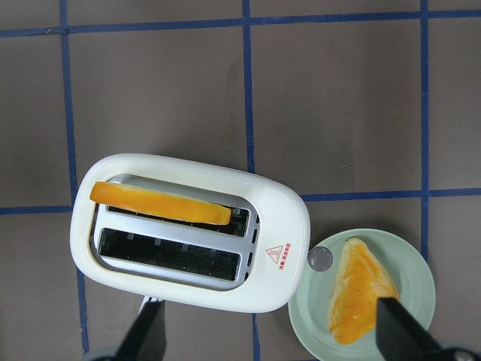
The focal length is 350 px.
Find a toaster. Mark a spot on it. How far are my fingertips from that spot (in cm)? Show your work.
Where the fingertips would meet: pixel (267, 306), depth ≈ 16.0 cm
Toaster: pixel (244, 265), depth ≈ 32.4 cm
Ahead = object depth - fingertip depth = 32.4 - 16.0 = 16.4 cm
Right of the fingertips ≈ -0.9 cm
Down from the fingertips ≈ 2.1 cm
Total distance = √(ahead² + right² + down²) = √(16.4² + (-0.9)² + 2.1²) = 16.6 cm
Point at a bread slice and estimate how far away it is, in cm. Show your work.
Pixel: (363, 281)
Opposite edges: (328, 309), (382, 266)
Apparent size = √((382 - 328)² + (309 - 266)²) = 69 px
True size ≈ 9.1 cm
Distance = focal length × true size / apparent size = 350 × 9.1 / 69 = 46.2 cm
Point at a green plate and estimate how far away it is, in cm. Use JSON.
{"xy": [398, 256], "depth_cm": 47.7}
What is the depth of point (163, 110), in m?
0.47
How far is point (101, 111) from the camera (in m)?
0.47
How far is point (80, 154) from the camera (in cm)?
47.9
